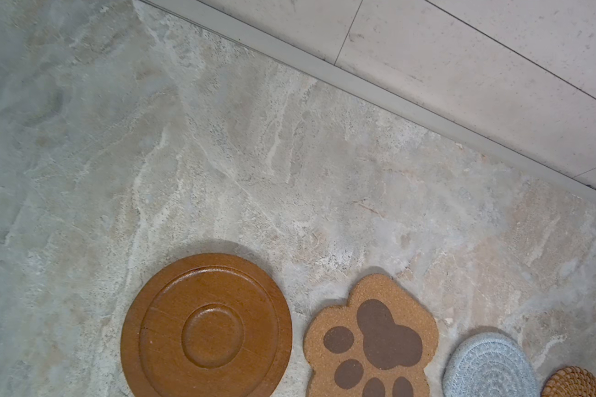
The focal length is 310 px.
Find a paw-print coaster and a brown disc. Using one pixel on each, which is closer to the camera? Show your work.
Paw-print coaster: at (370, 341), depth ≈ 25.2 cm
Brown disc: at (208, 324), depth ≈ 21.5 cm
Depths: 21.5 < 25.2
Closer to the camera: brown disc
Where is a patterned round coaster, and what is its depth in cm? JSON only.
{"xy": [489, 381], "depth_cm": 28.2}
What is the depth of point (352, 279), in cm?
26.0
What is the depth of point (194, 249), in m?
0.224
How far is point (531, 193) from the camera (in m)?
0.344
